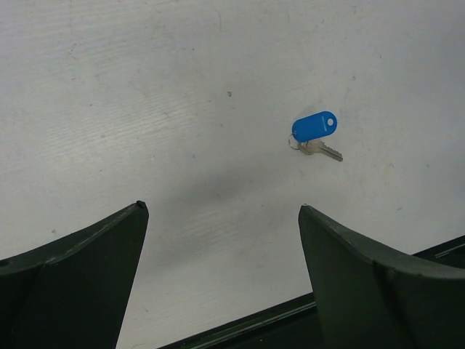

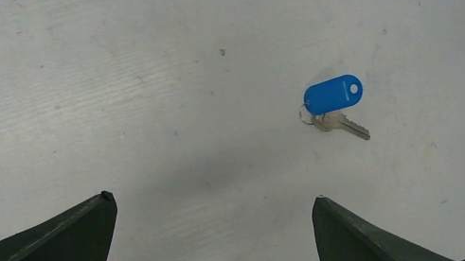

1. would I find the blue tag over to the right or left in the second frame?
right
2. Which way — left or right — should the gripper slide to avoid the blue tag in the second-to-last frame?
left
